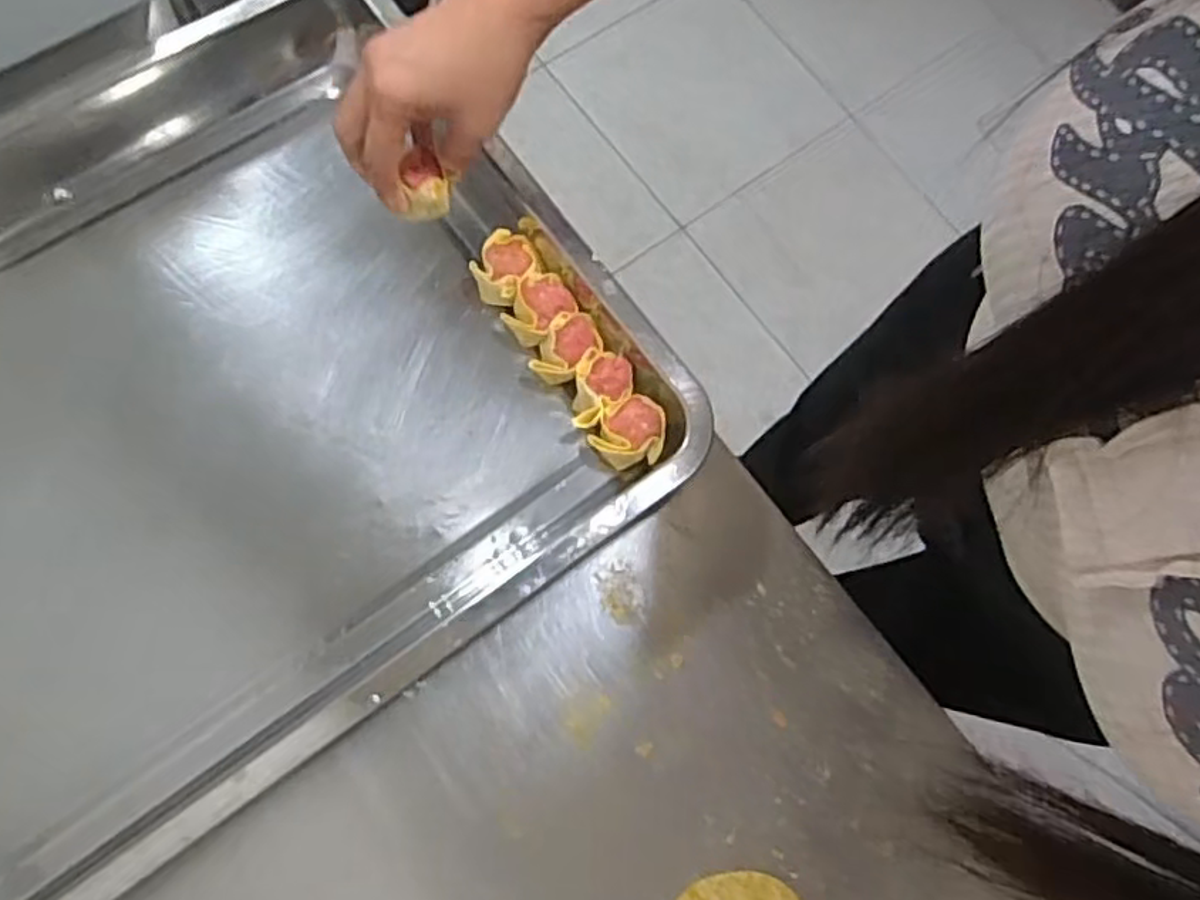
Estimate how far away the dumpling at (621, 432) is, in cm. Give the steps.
Edges: (658, 403), (608, 466)
Physical span ~ 4.5 cm
Apparent span = sqrt((658 - 608)**2 + (466 - 403)**2) = 80 px
Focal length ~ 850 px
Distance from the camera = focal length * physical span / apparent span = 850 * 4.5 / 80 = 47.8 cm
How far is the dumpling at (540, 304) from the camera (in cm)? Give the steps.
Edges: (508, 328), (563, 281)
Physical span ~ 4.2 cm
Apparent span = sqrt((563 - 508)**2 + (328 - 281)**2) = 72 px
Distance from the camera = focal length * physical span / apparent span = 850 * 4.2 / 72 = 49.6 cm
